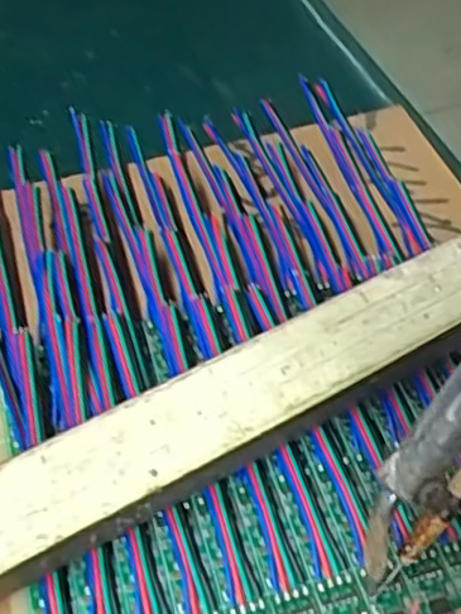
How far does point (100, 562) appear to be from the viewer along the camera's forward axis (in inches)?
8.13

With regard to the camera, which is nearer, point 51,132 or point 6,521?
point 6,521

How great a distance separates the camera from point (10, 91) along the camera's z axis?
0.400 metres

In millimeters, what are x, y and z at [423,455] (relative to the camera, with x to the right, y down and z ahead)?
(46, 35, 183)

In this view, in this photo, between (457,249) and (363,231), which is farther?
(363,231)

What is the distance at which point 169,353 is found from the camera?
251mm

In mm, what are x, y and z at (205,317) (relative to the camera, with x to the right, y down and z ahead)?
(-8, 4, 255)

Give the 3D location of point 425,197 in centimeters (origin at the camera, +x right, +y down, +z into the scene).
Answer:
(7.5, -4.2, 30.0)

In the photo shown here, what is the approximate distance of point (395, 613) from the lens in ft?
0.650

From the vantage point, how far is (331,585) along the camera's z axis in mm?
204

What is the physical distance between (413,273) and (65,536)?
12.9cm

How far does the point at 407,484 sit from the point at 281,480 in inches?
1.97

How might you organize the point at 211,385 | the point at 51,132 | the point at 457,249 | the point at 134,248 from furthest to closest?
1. the point at 51,132
2. the point at 134,248
3. the point at 457,249
4. the point at 211,385

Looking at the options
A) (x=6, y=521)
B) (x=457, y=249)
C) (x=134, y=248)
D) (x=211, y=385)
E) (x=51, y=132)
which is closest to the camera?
(x=6, y=521)

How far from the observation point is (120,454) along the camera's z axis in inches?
8.01

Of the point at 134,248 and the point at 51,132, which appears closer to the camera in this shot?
the point at 134,248

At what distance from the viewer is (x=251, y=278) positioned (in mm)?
263

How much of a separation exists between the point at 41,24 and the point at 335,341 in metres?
0.322

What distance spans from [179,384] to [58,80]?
0.831 ft

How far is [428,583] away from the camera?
0.668 feet

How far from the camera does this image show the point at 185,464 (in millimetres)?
203

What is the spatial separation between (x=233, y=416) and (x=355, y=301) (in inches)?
2.13

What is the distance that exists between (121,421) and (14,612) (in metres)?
0.056
